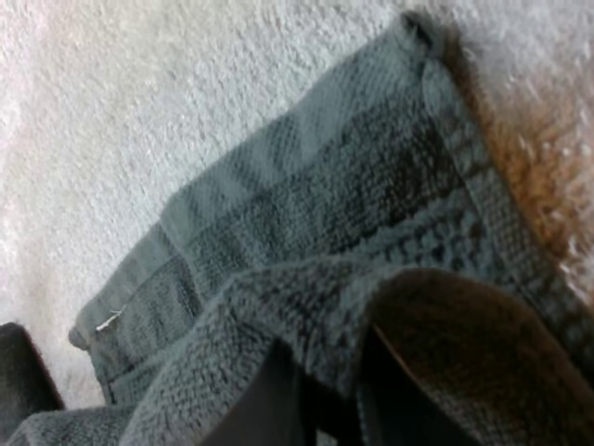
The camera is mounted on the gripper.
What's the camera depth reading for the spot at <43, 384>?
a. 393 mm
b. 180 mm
a

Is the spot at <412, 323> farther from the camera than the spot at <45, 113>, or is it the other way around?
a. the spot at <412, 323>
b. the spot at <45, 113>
b

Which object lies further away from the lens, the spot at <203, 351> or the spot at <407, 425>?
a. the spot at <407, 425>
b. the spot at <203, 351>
b

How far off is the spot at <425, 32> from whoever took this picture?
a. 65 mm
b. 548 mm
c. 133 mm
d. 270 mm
c

